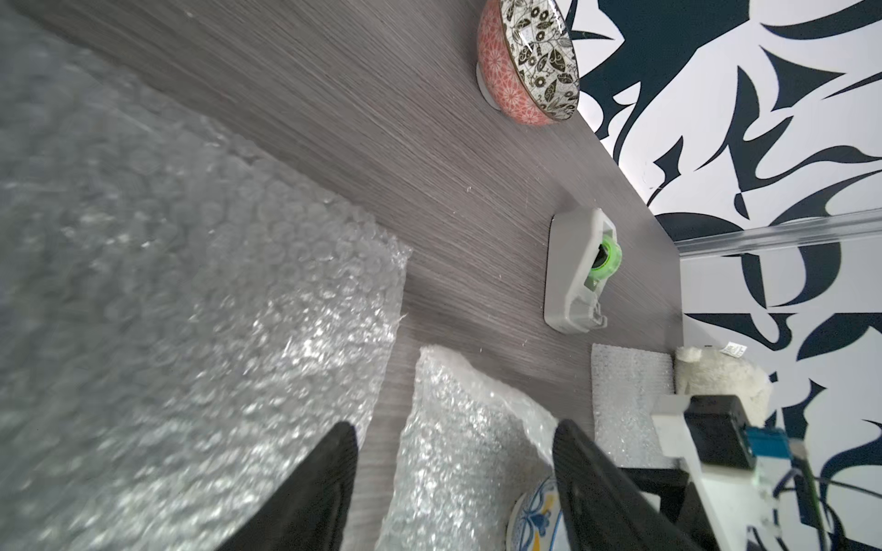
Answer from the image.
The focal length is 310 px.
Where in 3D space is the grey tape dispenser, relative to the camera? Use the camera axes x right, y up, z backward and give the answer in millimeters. (128, -5, -296)
